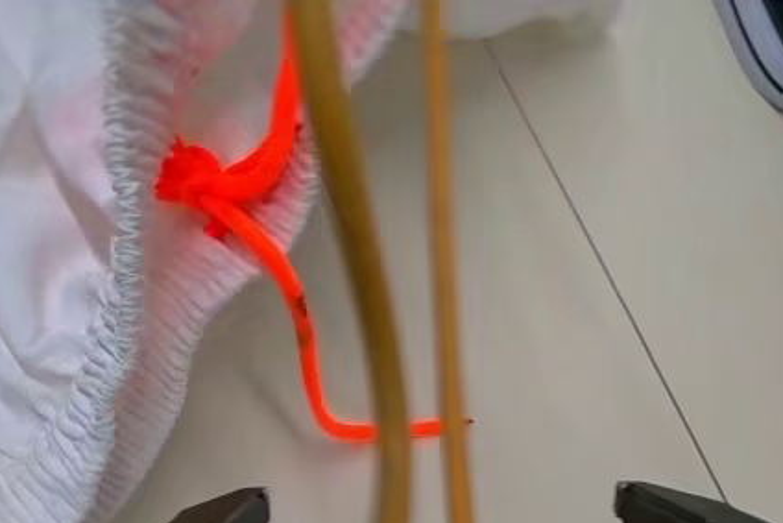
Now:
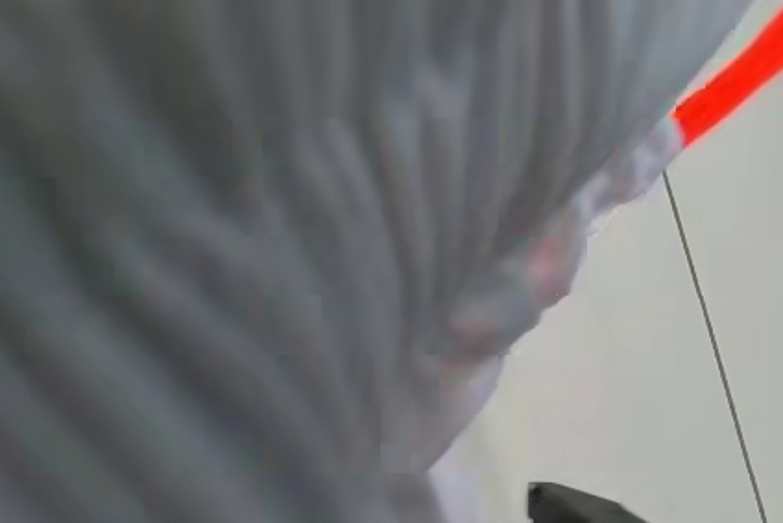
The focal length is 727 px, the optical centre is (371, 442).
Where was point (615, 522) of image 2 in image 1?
on the gripper
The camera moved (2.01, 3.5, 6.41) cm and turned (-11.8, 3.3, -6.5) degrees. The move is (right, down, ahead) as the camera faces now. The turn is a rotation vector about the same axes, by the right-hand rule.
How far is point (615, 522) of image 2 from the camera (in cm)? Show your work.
Match in image 1: it moves with the camera, so can't triangulate
Estimated depth ≈ 8.2 cm
